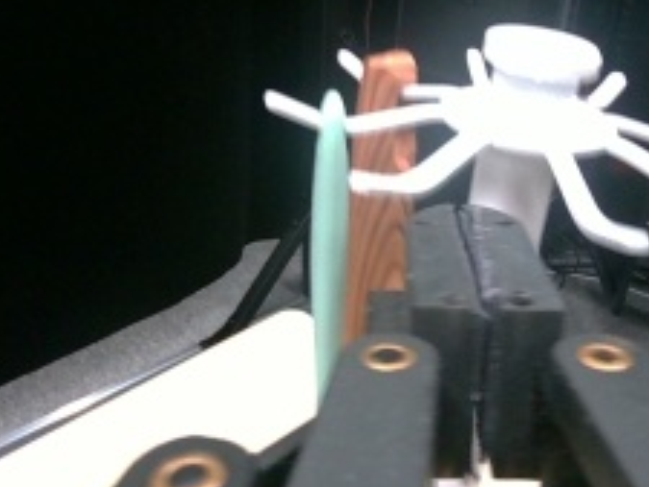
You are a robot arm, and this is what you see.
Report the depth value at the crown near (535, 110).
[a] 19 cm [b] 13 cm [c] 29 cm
b
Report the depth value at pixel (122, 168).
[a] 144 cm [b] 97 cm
a
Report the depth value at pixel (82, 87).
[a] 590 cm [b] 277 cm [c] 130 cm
c
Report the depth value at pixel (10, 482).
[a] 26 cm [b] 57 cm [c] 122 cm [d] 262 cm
b
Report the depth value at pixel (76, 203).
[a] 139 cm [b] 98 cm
a
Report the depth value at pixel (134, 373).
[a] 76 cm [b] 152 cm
b
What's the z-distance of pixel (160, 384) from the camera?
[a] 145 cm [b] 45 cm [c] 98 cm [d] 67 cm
d
